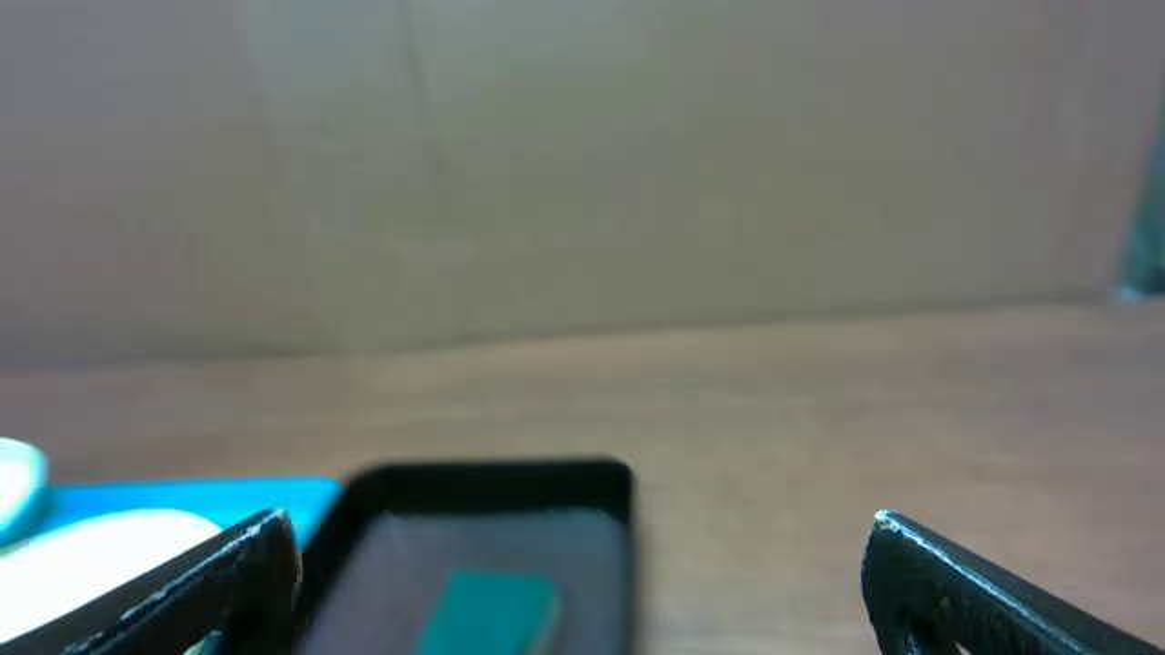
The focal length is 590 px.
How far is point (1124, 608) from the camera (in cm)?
27.6
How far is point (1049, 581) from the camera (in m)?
0.294
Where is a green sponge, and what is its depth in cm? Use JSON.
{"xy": [496, 615], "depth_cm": 27.9}
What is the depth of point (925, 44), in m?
0.507
